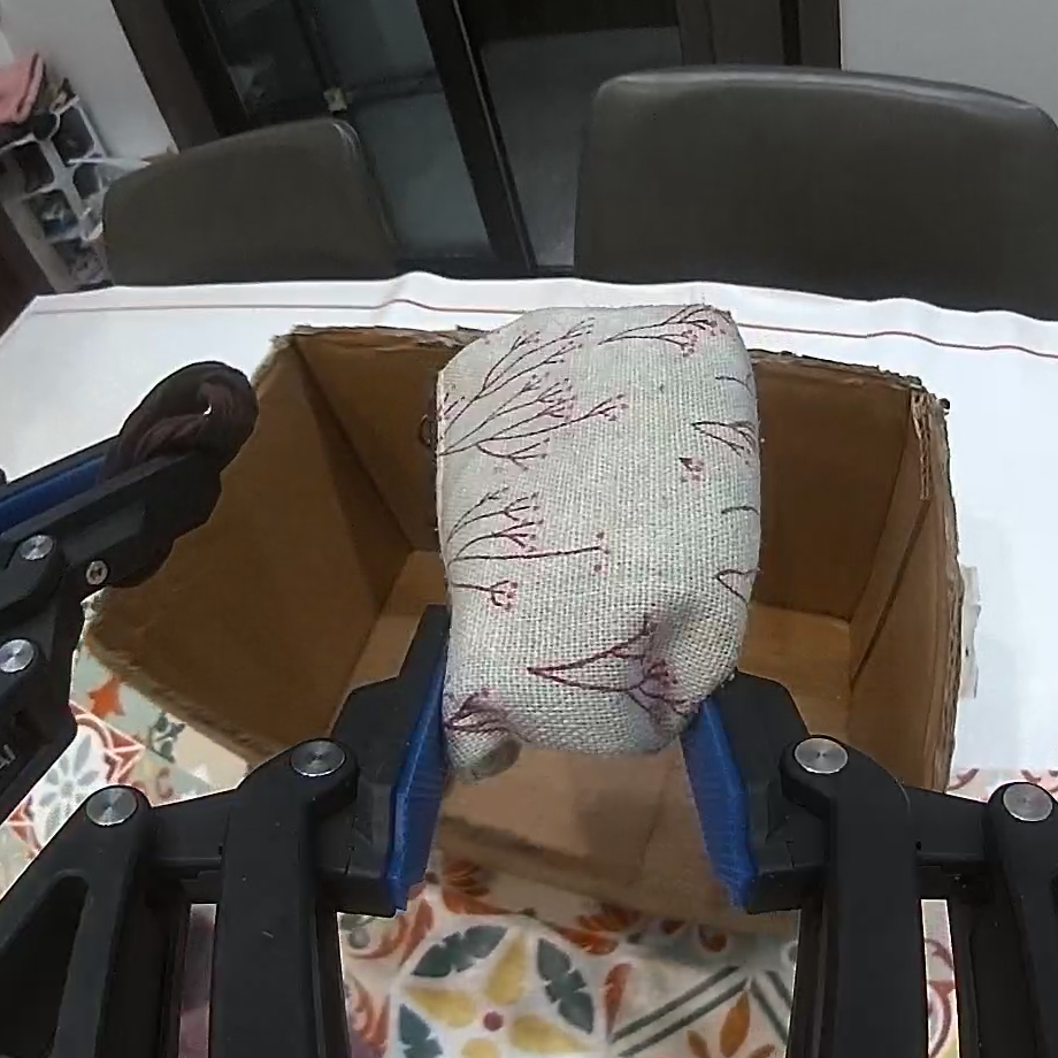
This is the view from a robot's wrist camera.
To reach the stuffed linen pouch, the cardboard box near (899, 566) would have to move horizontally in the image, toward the left.
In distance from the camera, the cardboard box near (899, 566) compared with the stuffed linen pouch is farther.
